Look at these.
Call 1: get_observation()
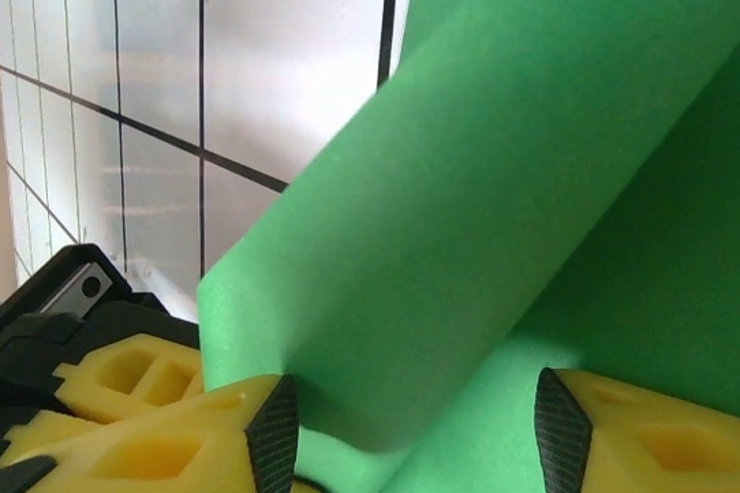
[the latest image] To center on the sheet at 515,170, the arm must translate right.
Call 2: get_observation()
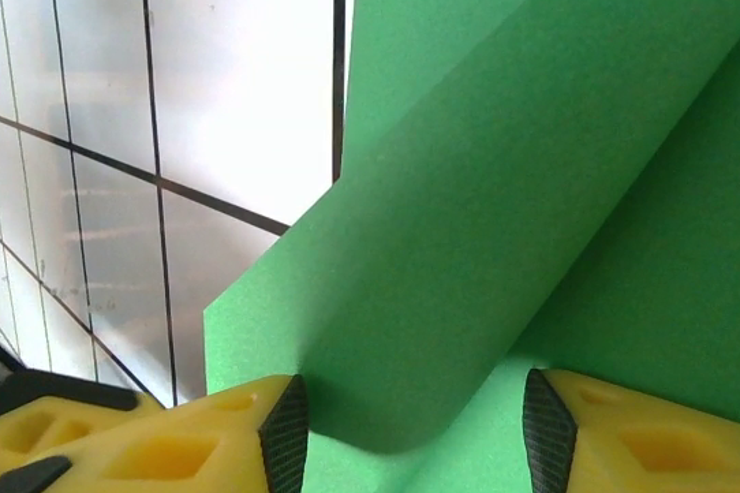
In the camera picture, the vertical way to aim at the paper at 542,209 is up.
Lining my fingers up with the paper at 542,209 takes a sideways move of 0.016 metres right.
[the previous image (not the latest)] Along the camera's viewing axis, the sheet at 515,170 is 0.071 metres out.
